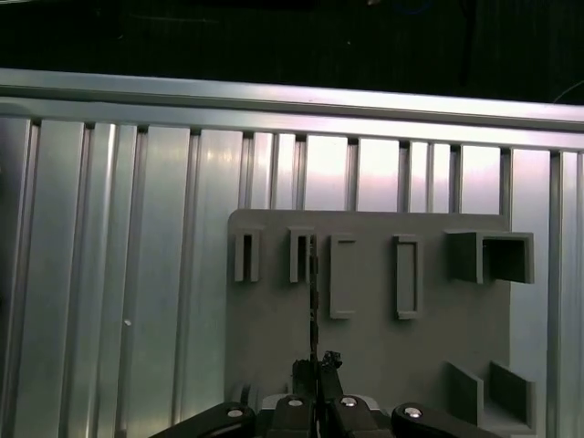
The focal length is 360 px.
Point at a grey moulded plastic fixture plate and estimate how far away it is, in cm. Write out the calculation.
Location: (418, 333)
Edges: (227, 318), (509, 324)
Size in the image = sqrt((509 - 227)**2 + (324 - 318)**2) = 282 px
True size ~ 20.7 cm
Distance = focal length * true size / size in the image = 360 * 20.7 / 282 = 26.4 cm
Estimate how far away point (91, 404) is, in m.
0.259
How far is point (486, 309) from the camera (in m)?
0.264
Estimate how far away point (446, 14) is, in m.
1.114
